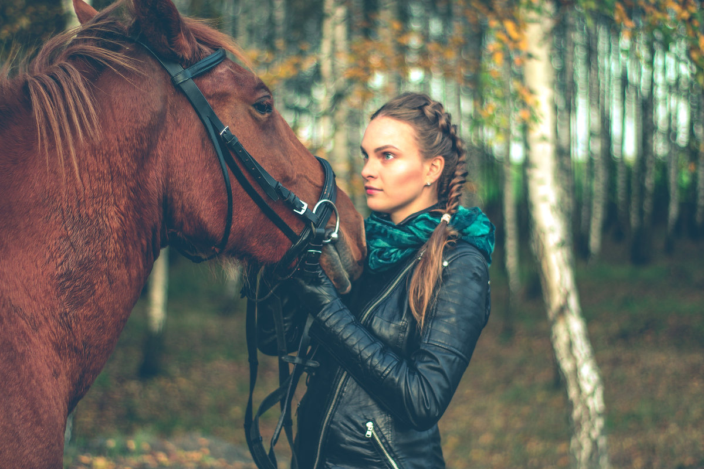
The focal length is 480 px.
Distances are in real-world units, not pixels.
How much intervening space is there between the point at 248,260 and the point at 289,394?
0.55 m

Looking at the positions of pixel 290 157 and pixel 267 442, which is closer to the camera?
pixel 290 157

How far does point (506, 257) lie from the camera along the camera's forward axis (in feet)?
39.7

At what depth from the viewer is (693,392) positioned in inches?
299

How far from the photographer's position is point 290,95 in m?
15.6

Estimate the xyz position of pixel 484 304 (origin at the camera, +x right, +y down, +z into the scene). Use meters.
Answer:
(0.50, 0.26, 1.80)

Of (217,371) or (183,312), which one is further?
(183,312)

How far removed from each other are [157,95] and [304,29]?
1096cm

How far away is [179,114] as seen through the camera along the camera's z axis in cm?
161

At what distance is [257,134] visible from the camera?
1.75 meters

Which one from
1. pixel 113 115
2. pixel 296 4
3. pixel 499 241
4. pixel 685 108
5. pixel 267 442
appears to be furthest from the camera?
pixel 499 241

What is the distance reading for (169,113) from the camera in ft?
5.25

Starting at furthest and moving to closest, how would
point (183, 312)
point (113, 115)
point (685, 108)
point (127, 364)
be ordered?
point (685, 108) > point (183, 312) > point (127, 364) > point (113, 115)

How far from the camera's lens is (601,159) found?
16.4m

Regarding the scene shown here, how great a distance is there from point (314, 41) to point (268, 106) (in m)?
12.3

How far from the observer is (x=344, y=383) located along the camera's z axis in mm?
1742

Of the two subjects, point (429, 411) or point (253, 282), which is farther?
point (253, 282)

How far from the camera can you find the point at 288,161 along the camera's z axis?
1829mm

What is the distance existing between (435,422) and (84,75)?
1.65m

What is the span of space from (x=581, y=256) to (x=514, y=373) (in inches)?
397

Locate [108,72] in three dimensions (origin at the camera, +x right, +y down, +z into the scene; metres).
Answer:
(-0.78, -0.52, 1.54)

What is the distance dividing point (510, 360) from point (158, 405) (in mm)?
6862

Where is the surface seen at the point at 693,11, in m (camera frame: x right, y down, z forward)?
(2.35, -1.53, 3.28)
